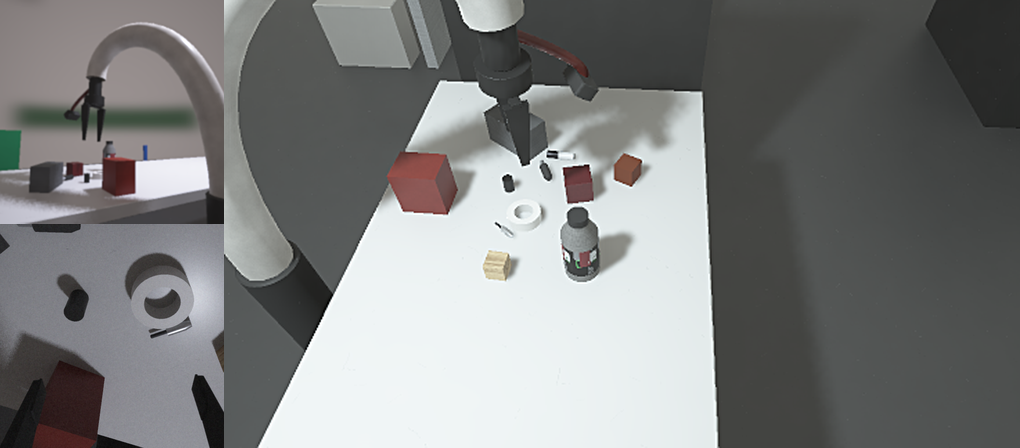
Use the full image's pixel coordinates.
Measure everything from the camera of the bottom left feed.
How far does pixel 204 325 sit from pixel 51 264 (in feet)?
0.519

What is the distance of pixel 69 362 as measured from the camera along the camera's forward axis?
0.969 ft

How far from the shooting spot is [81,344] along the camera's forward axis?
10.88 inches

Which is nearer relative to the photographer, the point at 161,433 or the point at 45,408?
the point at 45,408

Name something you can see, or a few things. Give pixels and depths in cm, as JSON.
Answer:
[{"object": "plug", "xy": [174, 329], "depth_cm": 24.3}, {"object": "cap", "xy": [76, 305], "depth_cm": 21.4}]

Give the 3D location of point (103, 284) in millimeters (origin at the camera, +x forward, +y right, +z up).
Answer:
(230, -7, 48)

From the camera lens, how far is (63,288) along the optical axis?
0.236 meters

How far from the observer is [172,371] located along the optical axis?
292mm

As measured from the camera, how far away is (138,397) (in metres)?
0.326

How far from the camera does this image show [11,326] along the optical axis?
269 millimetres

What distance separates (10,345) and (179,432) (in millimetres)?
268

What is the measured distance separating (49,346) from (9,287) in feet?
0.251

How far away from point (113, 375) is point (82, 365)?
4.0 cm

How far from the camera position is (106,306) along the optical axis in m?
0.244

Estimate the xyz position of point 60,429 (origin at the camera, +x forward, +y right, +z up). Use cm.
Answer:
(23.5, -4.8, -8.7)

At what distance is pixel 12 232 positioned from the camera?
0.681 feet

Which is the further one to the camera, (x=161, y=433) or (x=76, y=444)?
(x=161, y=433)

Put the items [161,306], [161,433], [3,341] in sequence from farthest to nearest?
[161,433] → [3,341] → [161,306]
